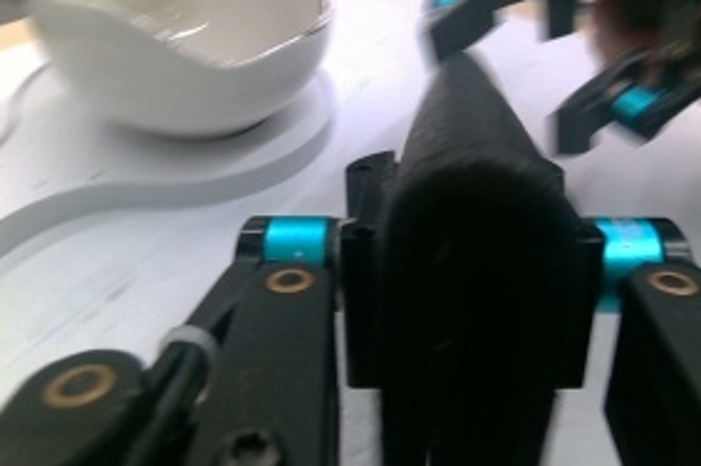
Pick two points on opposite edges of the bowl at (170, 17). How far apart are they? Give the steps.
Actual size ≈ 12.2 cm
Edges: (34, 12), (328, 24)
Apparent size = sqrt((328 - 34)^2 + (24 - 12)^2) = 294 px
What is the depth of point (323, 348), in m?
0.063
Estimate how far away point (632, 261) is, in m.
0.086
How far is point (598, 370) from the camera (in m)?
0.215
